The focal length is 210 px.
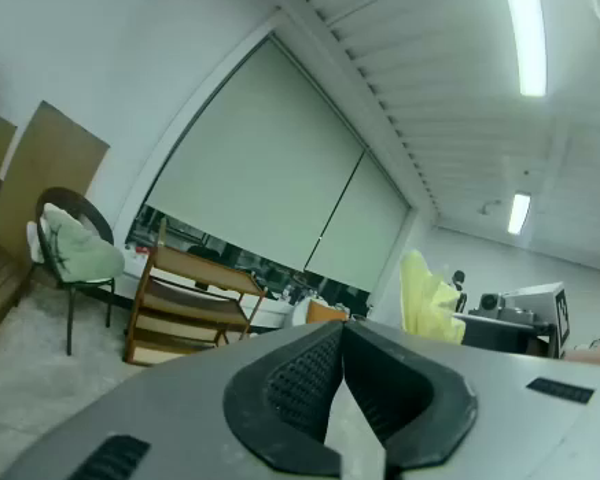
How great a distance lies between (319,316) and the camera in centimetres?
215.5

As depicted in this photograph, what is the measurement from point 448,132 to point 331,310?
240.8 cm

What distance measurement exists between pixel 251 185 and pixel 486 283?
3.943 m

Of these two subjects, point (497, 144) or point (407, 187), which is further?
point (407, 187)

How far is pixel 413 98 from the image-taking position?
1613mm

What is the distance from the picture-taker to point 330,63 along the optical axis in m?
1.523

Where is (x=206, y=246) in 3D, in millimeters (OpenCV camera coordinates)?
(-917, 68, 2016)

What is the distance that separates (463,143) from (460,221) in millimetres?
1960

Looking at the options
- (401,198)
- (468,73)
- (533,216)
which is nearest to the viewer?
(468,73)

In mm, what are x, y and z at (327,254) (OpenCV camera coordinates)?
(363, 196, 2755)

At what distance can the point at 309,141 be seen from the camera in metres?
2.025

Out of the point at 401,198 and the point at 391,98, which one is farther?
the point at 401,198

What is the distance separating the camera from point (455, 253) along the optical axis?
3255 mm

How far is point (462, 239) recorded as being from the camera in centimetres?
324.3

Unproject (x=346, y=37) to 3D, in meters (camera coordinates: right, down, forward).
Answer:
(0.353, -1.892, 1.388)

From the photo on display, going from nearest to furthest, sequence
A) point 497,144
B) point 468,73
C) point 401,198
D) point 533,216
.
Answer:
point 468,73 → point 497,144 → point 533,216 → point 401,198

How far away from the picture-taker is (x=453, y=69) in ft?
3.523

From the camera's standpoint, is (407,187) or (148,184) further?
(407,187)

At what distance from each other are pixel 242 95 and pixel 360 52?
3.959 ft

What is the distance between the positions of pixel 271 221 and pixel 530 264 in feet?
13.769

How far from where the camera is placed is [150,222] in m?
1.917

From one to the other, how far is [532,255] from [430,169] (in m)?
2.510

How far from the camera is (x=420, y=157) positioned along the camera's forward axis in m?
2.363
